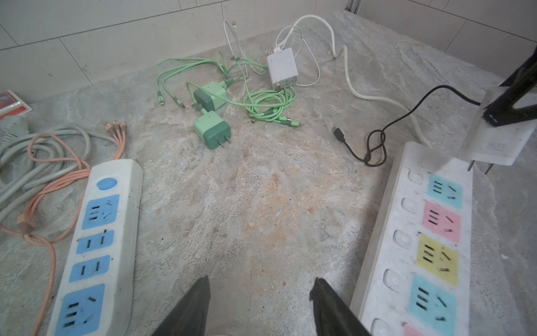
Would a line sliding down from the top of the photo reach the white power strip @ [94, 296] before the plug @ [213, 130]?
no
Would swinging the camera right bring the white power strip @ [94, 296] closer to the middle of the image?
no
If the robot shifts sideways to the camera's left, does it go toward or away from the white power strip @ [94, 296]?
toward
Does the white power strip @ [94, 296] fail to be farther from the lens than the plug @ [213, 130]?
yes
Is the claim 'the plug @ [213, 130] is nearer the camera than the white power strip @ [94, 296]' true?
no
